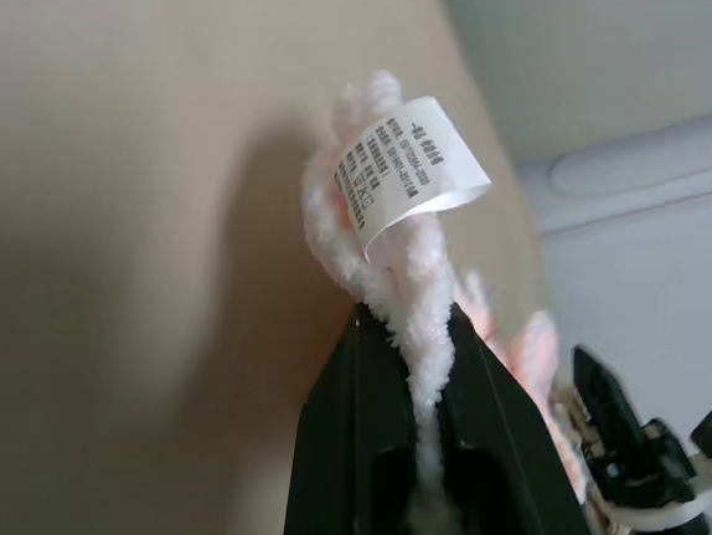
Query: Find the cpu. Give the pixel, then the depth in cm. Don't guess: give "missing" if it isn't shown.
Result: missing
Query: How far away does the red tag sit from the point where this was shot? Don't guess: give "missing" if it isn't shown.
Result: missing
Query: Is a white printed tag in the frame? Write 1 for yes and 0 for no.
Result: 1
